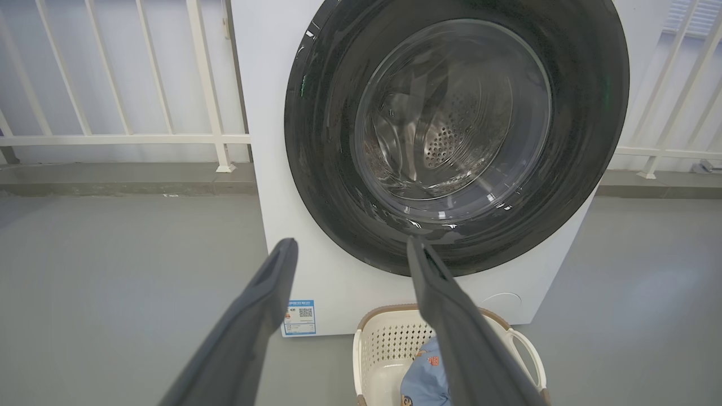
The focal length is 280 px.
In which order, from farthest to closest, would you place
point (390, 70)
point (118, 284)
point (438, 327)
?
point (118, 284) → point (390, 70) → point (438, 327)

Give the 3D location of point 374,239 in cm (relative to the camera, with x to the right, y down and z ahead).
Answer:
(2.4, 6.8, 45.8)

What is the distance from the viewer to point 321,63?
33.6 centimetres

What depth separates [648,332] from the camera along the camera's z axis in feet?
2.131

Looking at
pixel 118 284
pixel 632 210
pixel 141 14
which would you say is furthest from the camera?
pixel 632 210

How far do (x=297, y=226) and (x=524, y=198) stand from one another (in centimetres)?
37.9

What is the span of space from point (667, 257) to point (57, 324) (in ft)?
5.968

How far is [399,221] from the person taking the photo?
0.470 metres

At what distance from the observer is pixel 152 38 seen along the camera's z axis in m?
0.997

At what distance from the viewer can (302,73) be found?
1.102 feet

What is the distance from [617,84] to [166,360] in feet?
3.000

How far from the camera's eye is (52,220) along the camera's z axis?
3.246 ft

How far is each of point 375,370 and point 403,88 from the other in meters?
0.529

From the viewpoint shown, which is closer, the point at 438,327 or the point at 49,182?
the point at 438,327

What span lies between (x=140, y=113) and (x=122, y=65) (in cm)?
18.7

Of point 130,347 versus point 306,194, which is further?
point 130,347

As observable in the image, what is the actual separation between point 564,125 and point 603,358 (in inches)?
21.81

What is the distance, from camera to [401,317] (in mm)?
549

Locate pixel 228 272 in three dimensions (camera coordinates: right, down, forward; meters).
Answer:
(-0.380, 0.213, 0.796)

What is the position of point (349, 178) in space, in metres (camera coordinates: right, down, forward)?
(-0.017, -0.030, 0.427)

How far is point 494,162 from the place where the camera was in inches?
18.88

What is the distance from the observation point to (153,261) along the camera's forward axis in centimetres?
82.7

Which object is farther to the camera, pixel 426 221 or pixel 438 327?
pixel 426 221
